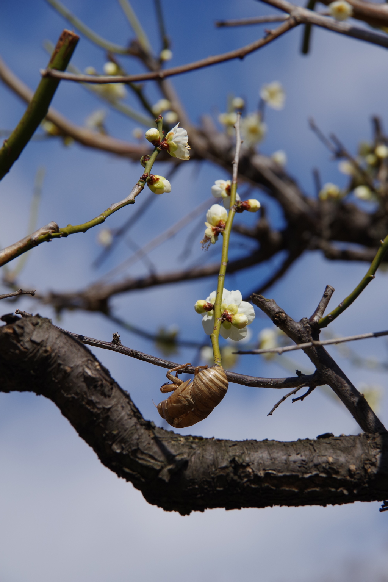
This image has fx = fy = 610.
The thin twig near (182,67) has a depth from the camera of 0.27 m.
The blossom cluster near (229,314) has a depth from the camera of 0.23 m.
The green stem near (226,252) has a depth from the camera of 0.24 m.
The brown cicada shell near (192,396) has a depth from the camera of 0.21 m.
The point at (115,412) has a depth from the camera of 0.21 m.
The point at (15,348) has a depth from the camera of 0.20 m.
